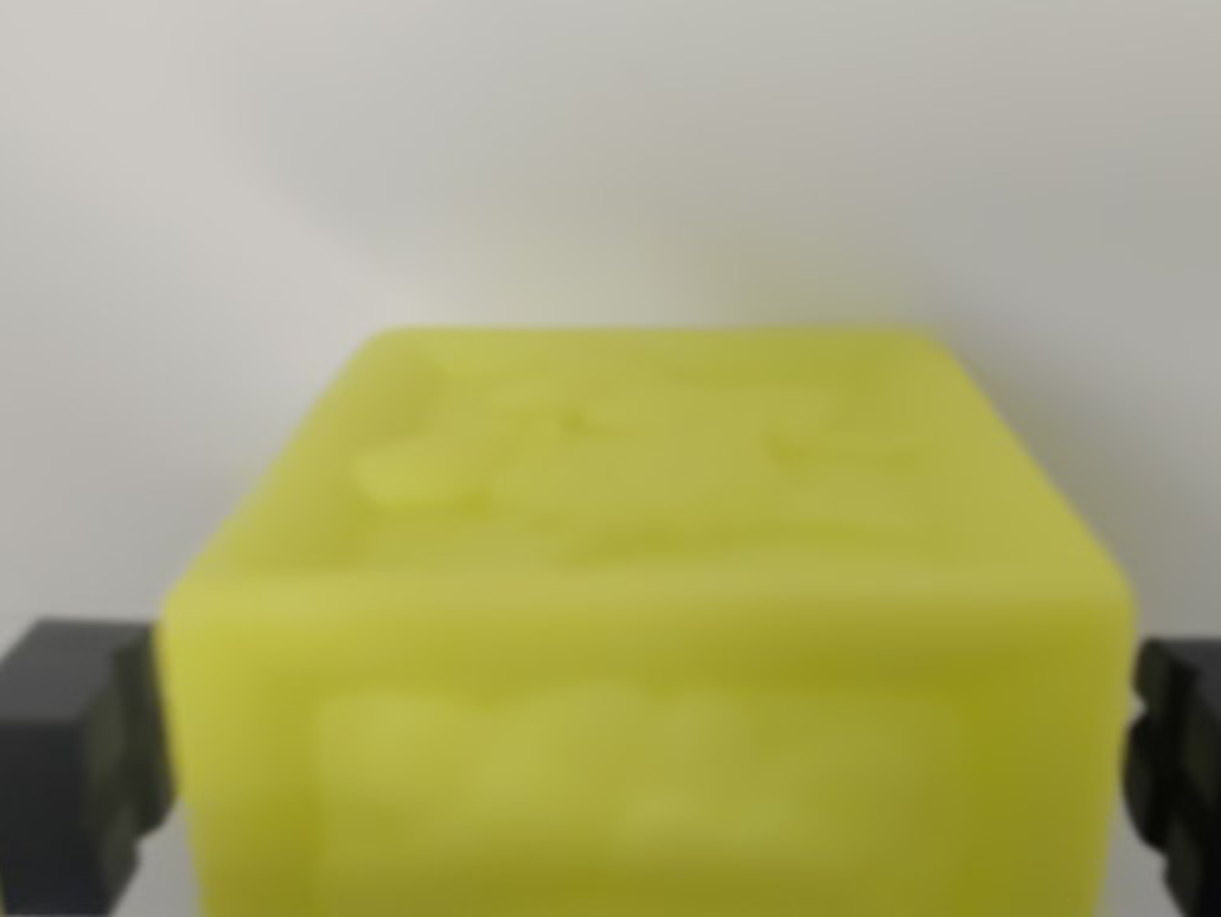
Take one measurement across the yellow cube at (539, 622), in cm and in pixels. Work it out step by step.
True span ≈ 5.5 cm
Opposite edges: (159, 622), (1133, 622)
Apparent span = 1133 − 159 = 974 px
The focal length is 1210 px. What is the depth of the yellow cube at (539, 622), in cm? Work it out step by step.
Distance = focal length × true span / apparent span = 1210 × 5.5 / 974 = 6.8 cm
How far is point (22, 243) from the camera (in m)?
0.114
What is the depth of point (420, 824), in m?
0.073
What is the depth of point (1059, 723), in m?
0.072
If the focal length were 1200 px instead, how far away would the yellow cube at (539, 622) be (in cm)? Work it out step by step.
Distance = focal length × true span / apparent span = 1200 × 5.5 / 974 = 6.8 cm
